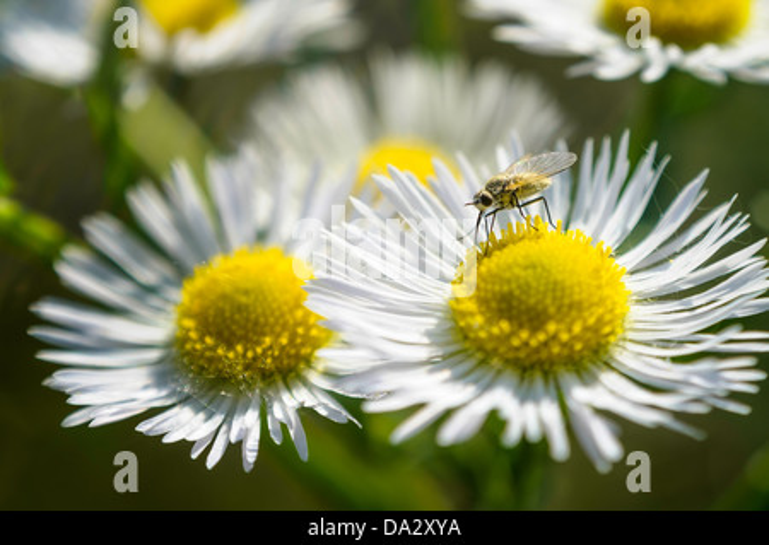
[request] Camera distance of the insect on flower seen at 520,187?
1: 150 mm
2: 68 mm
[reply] 2: 68 mm
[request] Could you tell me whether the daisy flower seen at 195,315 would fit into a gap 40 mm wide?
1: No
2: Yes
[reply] 2: Yes
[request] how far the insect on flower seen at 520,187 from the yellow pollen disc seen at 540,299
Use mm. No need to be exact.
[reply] 6 mm
